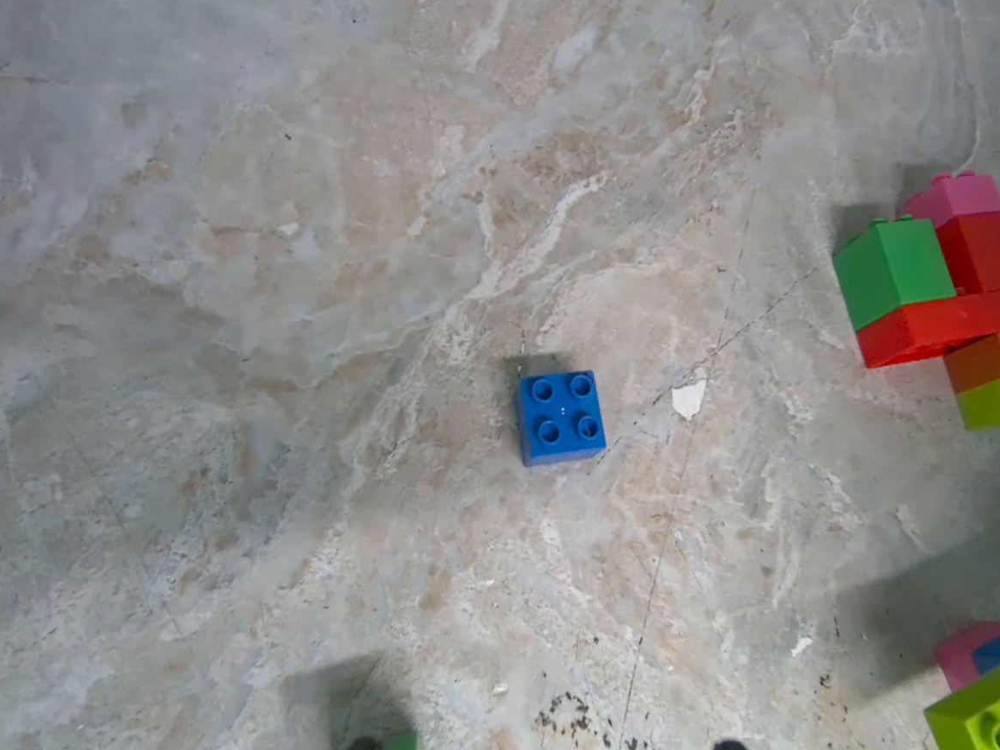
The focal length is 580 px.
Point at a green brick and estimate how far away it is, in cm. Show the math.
Pixel: (894, 272)
Opposite edges: (874, 222), (903, 304)
Span in pixels = √((903 − 874)² + (304 − 222)²) = 87 px
Actual span ≈ 4.0 cm
Distance = focal length × actual span / span in pixels = 580 × 4.0 / 87 = 26.7 cm
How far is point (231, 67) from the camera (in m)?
0.27
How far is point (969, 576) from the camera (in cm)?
27.8
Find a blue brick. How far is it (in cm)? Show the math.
Pixel: (560, 415)
Opposite edges: (554, 375), (566, 460)
Span in pixels = √((566 − 554)² + (460 − 375)²) = 86 px
Actual span ≈ 3.3 cm
Distance = focal length × actual span / span in pixels = 580 × 3.3 / 86 = 22.3 cm
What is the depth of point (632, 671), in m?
0.24
